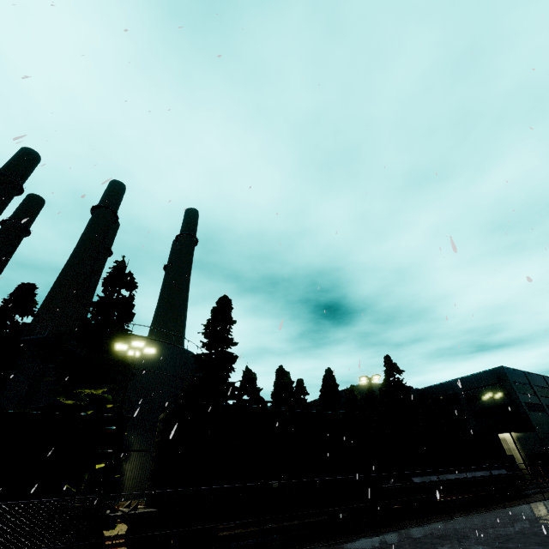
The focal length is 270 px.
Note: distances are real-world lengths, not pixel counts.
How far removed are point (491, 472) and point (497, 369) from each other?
120ft

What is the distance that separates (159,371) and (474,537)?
2419 centimetres

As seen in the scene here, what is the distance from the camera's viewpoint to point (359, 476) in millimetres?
12875

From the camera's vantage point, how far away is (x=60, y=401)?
56.7ft

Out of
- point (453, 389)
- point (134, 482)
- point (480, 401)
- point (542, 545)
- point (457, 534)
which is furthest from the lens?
point (453, 389)

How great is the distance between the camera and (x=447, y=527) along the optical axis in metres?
12.1

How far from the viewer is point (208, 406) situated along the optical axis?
12008 millimetres

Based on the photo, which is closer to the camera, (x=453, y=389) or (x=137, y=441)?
(x=137, y=441)

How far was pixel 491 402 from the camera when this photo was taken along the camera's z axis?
46.8 meters

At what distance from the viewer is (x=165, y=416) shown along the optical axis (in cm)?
1245

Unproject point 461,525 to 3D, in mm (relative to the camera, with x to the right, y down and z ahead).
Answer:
(8363, 11247, 12305)

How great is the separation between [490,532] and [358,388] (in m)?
43.5

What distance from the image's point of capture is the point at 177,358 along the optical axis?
28141mm

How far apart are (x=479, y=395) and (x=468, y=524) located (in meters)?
46.7

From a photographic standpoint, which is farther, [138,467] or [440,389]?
[440,389]

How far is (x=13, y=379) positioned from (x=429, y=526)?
103 ft

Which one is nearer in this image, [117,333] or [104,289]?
[117,333]

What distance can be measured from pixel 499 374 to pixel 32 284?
67.3 metres

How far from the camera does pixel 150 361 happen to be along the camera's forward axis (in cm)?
2575

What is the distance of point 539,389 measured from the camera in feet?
165

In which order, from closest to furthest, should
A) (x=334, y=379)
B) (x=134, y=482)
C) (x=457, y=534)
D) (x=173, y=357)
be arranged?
(x=457, y=534), (x=134, y=482), (x=173, y=357), (x=334, y=379)

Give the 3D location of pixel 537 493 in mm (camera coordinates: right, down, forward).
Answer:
(19650, 16380, 20516)

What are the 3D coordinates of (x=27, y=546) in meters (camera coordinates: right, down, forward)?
(-7.04, 7.77, 7.83)
